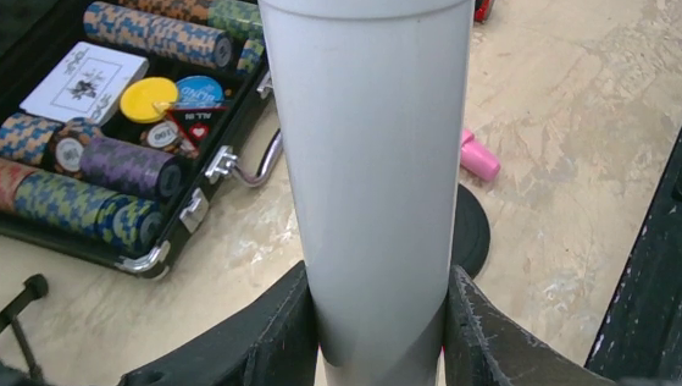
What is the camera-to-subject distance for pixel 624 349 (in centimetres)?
35.8

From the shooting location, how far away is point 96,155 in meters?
0.43

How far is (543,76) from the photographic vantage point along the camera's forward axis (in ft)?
1.68

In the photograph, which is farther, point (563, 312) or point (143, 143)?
point (143, 143)

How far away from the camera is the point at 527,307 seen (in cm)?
38.5

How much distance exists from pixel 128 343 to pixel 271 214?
0.14 metres

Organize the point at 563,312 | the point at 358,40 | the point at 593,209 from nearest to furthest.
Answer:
the point at 358,40, the point at 563,312, the point at 593,209

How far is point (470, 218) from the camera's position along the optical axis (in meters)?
0.42

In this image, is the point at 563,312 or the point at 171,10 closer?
the point at 563,312

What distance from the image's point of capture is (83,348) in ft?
1.30

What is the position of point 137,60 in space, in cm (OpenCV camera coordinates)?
(-18.8, -12.4, 51.5)

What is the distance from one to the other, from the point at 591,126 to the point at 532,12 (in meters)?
0.17

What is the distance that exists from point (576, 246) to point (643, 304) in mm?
67

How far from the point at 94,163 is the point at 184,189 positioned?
0.07 meters

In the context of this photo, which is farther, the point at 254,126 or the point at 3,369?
the point at 254,126

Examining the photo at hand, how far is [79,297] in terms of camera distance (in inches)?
16.41

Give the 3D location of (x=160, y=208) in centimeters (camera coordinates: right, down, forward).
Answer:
(-13.4, 1.1, 41.6)

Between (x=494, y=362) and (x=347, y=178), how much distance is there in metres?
0.04

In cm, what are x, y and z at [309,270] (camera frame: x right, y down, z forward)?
(-0.6, 1.7, 11.6)

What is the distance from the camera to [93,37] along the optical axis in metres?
0.53

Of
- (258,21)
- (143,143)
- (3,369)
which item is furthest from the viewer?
(258,21)

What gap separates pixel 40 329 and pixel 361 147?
400 millimetres

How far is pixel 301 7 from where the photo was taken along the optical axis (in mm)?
74
